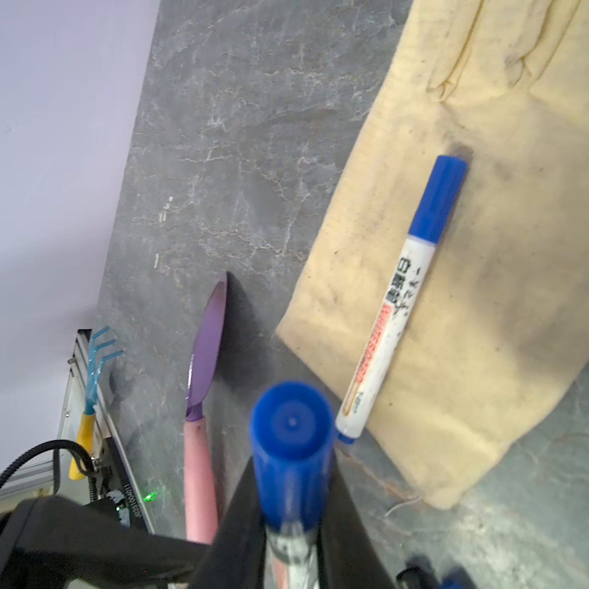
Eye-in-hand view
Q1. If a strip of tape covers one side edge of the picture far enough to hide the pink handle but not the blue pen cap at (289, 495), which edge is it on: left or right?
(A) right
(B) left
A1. B

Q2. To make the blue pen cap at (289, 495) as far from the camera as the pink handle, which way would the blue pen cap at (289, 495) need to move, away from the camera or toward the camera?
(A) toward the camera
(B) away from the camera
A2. B

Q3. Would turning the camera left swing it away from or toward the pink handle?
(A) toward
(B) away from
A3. A

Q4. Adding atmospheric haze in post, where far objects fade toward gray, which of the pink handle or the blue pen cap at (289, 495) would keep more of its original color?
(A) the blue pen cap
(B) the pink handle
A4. A

